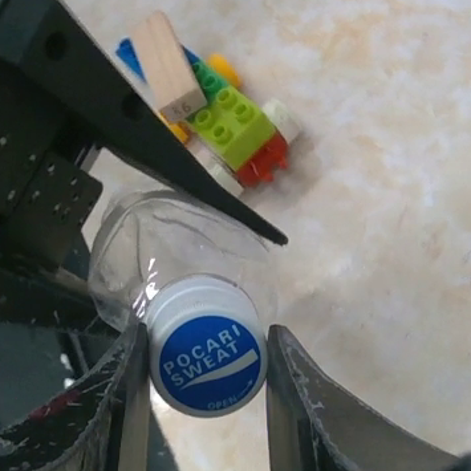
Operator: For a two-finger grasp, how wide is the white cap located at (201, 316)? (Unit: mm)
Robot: 27
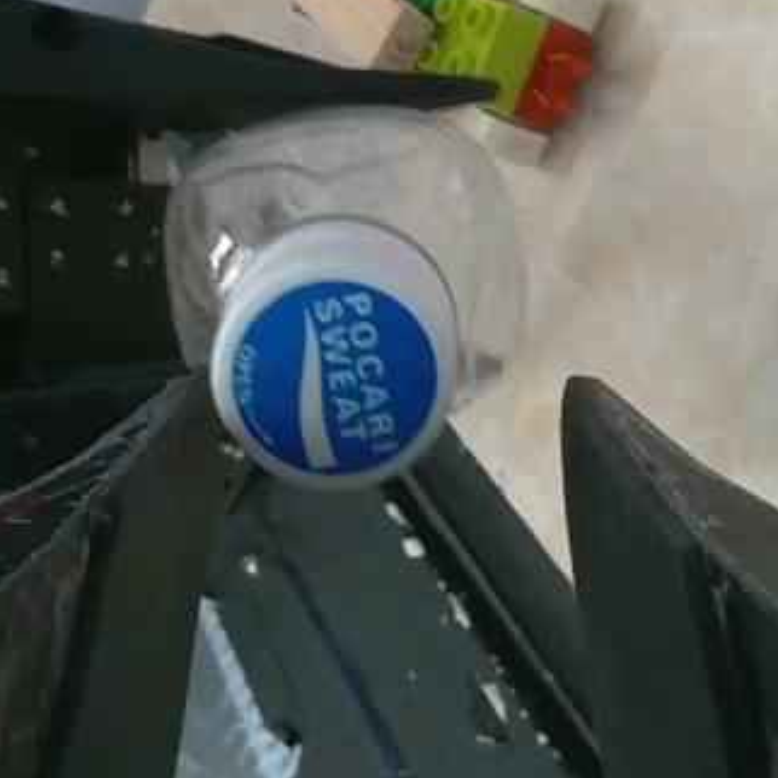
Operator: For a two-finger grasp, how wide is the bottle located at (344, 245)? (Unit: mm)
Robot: 60
